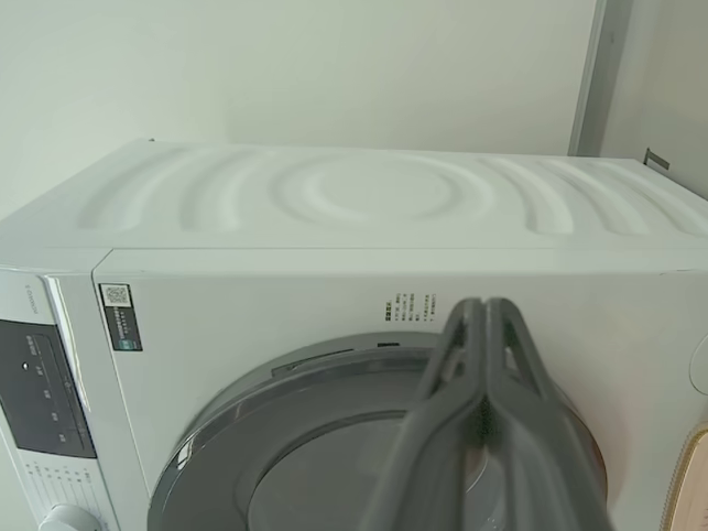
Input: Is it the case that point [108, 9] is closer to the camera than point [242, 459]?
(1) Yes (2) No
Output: (2) No
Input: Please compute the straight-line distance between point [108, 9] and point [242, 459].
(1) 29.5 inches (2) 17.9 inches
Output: (1) 29.5 inches
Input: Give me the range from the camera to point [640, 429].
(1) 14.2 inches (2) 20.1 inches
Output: (2) 20.1 inches
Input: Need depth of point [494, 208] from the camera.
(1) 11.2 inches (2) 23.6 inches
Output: (2) 23.6 inches
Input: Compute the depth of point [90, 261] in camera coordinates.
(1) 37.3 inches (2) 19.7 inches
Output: (2) 19.7 inches
